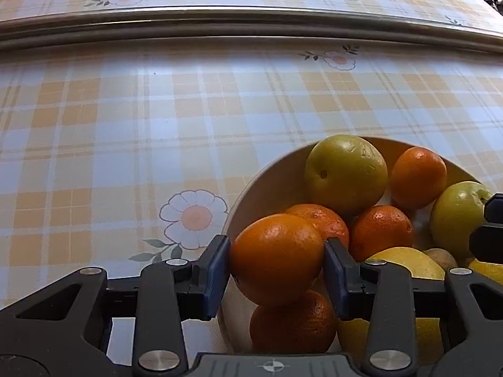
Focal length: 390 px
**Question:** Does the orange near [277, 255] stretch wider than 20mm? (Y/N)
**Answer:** Y

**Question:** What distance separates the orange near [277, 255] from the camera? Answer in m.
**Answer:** 0.13m

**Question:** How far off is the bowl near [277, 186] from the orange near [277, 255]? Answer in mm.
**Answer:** 83mm

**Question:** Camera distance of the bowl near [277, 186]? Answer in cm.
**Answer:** 21cm

